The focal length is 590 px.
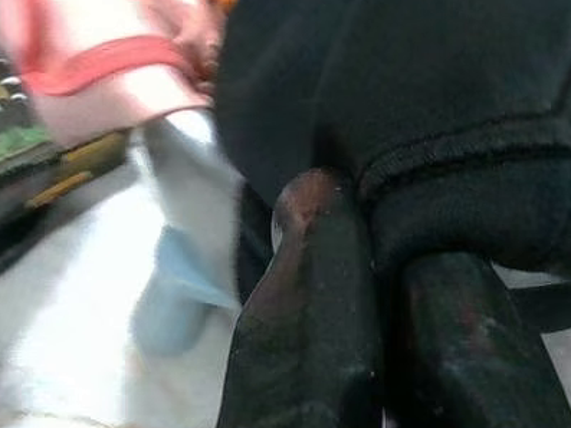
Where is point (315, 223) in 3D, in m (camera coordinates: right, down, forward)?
(0.004, 0.001, 0.073)

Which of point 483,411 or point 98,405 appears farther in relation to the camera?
point 98,405

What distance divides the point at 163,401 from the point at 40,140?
30.4 centimetres

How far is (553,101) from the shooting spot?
0.075 m

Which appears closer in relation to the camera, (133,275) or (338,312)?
(338,312)

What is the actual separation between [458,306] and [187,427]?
2.061 feet

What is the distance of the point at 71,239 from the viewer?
68.1 centimetres

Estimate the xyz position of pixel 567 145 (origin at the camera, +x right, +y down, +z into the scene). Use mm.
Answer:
(36, -9, 72)

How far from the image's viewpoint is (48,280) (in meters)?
0.663

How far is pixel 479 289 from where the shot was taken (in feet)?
0.213

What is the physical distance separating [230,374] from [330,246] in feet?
0.059

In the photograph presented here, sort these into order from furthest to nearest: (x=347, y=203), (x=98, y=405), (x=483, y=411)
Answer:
(x=98, y=405) → (x=347, y=203) → (x=483, y=411)

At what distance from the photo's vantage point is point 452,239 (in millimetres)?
71

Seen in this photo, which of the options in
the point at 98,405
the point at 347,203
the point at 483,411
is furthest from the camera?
the point at 98,405

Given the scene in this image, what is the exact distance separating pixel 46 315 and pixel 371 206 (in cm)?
64.3

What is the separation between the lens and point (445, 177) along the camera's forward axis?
0.244ft

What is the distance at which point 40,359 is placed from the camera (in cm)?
63.9

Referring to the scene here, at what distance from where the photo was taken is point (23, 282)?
25.95 inches

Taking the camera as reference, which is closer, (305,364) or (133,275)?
(305,364)

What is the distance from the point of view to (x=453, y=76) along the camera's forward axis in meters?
0.081

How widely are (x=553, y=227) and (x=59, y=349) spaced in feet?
2.135

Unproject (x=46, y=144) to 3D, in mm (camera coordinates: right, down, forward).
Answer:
(-215, -64, 535)
